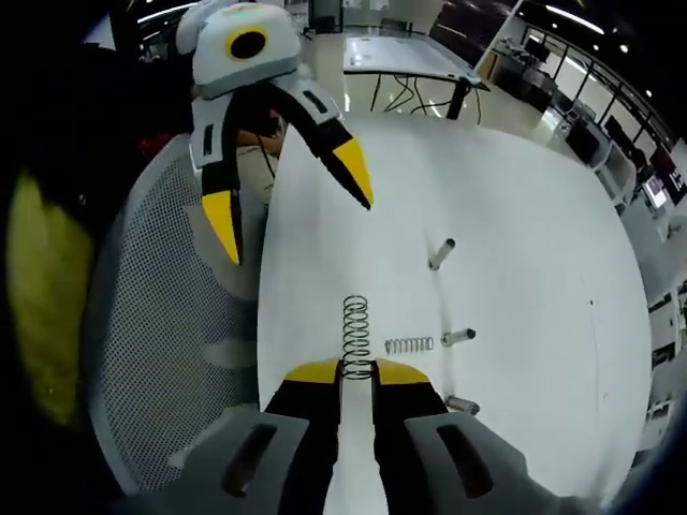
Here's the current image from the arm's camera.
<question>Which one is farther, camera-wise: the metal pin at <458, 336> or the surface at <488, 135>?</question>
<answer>the surface at <488, 135></answer>
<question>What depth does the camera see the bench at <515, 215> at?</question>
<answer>0.325 m</answer>
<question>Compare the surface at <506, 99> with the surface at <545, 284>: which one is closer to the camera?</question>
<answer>the surface at <545, 284></answer>
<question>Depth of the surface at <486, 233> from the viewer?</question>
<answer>0.304 m</answer>
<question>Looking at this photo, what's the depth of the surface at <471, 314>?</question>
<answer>0.252 m</answer>
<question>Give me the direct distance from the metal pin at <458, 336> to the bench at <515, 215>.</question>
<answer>0.274 m</answer>
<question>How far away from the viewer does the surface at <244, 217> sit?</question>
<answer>0.279 m</answer>
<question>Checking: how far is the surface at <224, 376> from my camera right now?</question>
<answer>0.215 m</answer>
